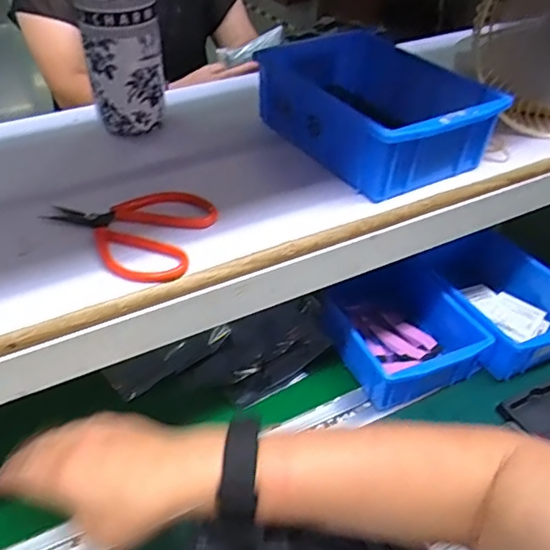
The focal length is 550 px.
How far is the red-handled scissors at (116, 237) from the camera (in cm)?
40.6
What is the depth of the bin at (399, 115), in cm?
48.8
